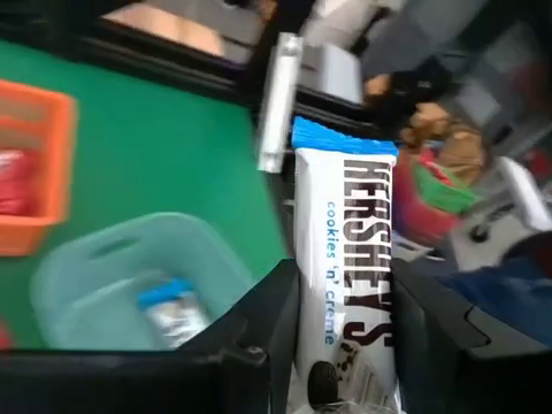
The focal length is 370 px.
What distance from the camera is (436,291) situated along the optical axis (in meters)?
0.079

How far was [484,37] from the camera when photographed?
45.3 cm

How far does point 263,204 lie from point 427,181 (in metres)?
0.524

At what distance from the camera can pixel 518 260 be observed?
572 mm

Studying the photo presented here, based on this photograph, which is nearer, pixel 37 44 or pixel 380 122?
pixel 37 44

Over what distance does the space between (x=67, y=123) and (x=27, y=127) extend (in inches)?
1.73

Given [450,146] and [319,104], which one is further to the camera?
[450,146]

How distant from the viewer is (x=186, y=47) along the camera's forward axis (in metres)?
0.445

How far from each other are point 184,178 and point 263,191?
8.4cm

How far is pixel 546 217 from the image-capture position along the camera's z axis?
806 millimetres

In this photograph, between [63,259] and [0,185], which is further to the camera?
[0,185]

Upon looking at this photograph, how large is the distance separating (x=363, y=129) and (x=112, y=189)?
373mm

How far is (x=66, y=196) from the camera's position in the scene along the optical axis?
284mm

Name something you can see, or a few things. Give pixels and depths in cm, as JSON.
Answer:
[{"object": "teal tray", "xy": [139, 286], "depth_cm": 26.3}]

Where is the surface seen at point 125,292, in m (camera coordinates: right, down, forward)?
(-0.102, 0.059, 0.257)

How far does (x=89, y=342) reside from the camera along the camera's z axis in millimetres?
229

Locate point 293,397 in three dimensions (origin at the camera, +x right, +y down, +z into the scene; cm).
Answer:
(0.4, 4.3, 8.3)

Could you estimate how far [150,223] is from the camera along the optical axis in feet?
0.782
